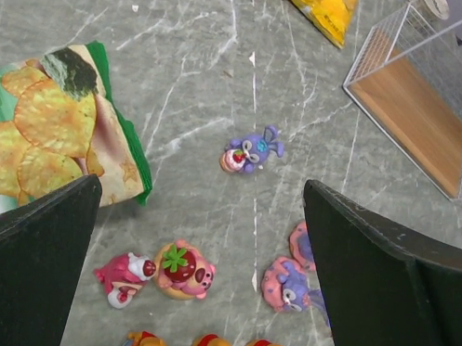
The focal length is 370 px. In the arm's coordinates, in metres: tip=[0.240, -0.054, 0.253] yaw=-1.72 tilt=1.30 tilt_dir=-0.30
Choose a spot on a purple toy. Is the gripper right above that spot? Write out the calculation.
Purple toy: at (245, 153)
Spot straight below the gripper: (85, 241)
Error right in the picture: about 0.159 m
Error up in the picture: about 0.108 m
Picture right, in the arm's axes = (cos(yaw), sin(yaw)) = (cos(-1.72), sin(-1.72)) = (-0.149, -0.989)
Picture up, in the arm's axes = (-sin(yaw), cos(yaw)) = (0.989, -0.149)
Move = error right * picture right + error up * picture up = 0.159 * (-0.149, -0.989) + 0.108 * (0.989, -0.149) = (0.083, -0.173) m
Goal = tip + move = (0.240, -0.054) + (0.083, -0.173) = (0.323, -0.227) m
Distance to move = sqrt(0.083^2 + (-0.173)^2) = 0.192 m
Lined up (within 0.02 m)? 0.192 >= 0.02, so no
